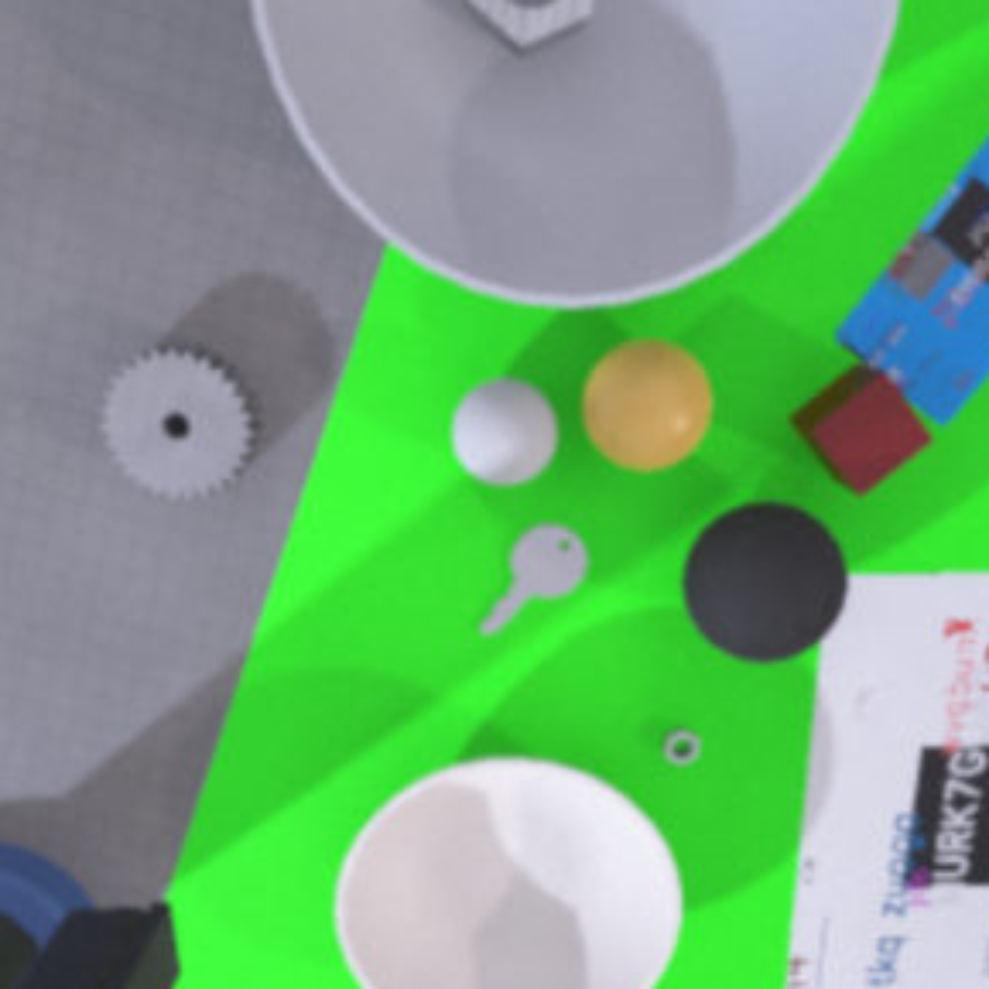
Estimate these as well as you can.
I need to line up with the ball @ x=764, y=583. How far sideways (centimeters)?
7.1cm right.

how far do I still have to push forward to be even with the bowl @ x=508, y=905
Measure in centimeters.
27.9cm from the fingertips.

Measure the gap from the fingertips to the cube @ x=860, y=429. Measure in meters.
Approximately 0.274m.

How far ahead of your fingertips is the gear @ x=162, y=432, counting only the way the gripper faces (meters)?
Looks like 0.260m.

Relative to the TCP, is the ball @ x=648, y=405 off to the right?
yep

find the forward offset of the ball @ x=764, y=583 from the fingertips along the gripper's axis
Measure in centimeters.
Looks like 22.8cm.

